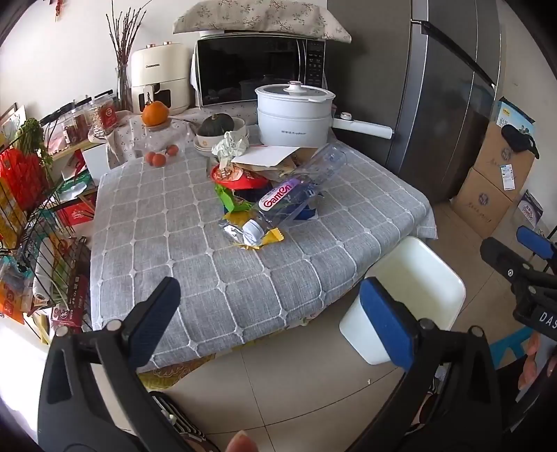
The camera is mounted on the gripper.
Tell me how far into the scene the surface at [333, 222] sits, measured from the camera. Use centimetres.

approx. 39.8 centimetres

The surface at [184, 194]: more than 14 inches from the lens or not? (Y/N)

Y

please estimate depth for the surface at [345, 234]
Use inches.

approx. 14.7 inches

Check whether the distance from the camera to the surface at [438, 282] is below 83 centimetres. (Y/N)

Y

